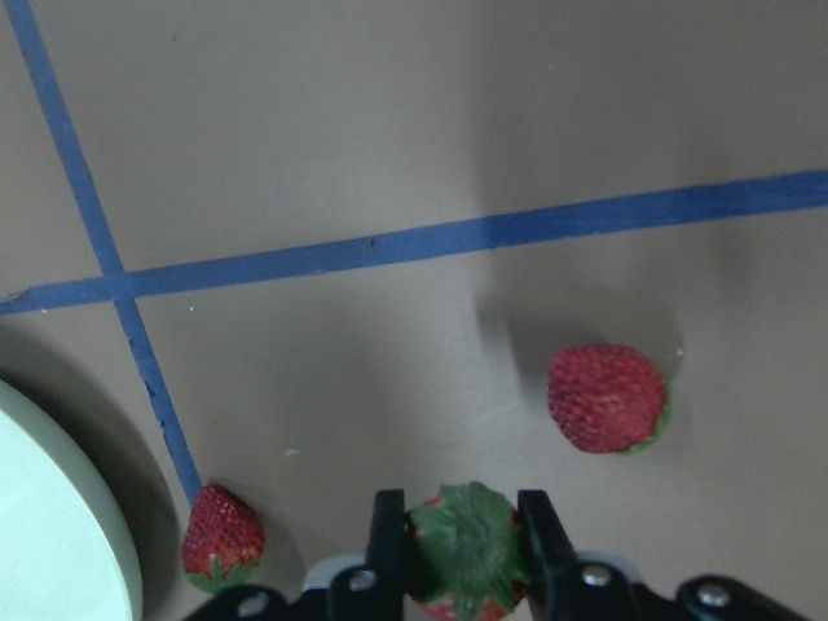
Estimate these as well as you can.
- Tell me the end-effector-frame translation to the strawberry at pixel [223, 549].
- Left: 8.3 cm; down: 3.4 cm; forward: 5.4 cm
